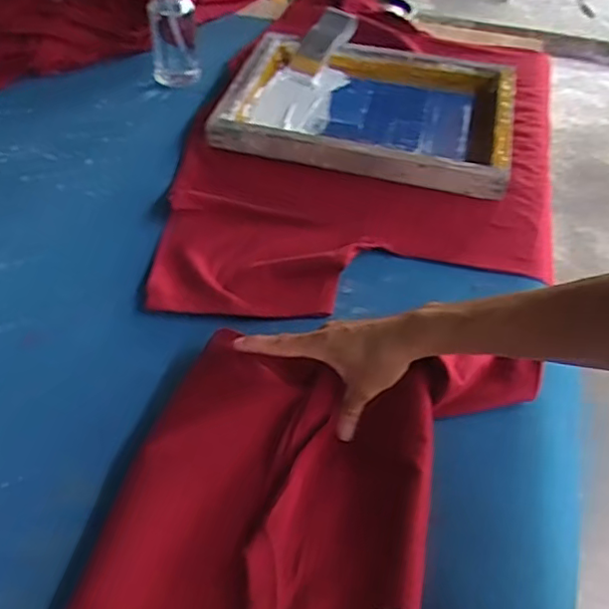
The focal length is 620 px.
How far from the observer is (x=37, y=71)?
36.97 inches

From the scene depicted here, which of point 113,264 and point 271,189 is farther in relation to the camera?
point 271,189

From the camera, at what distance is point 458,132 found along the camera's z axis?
0.89 metres

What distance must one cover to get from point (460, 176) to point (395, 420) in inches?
14.76

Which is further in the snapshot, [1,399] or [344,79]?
[344,79]

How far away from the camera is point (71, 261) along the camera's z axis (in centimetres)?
69.0

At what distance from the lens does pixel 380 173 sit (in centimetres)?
80.9

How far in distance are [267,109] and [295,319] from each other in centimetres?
40.0

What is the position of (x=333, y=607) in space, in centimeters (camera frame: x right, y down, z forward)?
(2.2, 22.3, 45.6)

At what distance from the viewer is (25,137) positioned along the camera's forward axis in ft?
2.79

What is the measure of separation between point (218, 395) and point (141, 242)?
0.755 ft

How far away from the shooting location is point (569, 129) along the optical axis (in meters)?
2.36

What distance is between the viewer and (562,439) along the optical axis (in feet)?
4.93

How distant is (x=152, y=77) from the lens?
0.96 m

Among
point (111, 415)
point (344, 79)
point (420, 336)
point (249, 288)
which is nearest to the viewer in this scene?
point (420, 336)

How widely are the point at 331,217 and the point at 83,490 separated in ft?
1.37

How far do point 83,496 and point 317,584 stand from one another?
0.21 meters

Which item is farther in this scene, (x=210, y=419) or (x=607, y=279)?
(x=210, y=419)

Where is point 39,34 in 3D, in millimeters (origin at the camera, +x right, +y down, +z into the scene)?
(-395, -402, 922)

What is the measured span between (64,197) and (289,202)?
0.28 meters

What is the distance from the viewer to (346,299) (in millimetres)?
678

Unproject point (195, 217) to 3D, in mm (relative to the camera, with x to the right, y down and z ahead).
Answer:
(-125, -100, 712)

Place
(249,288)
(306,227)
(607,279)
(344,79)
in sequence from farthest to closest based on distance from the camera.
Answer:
(344,79)
(306,227)
(249,288)
(607,279)
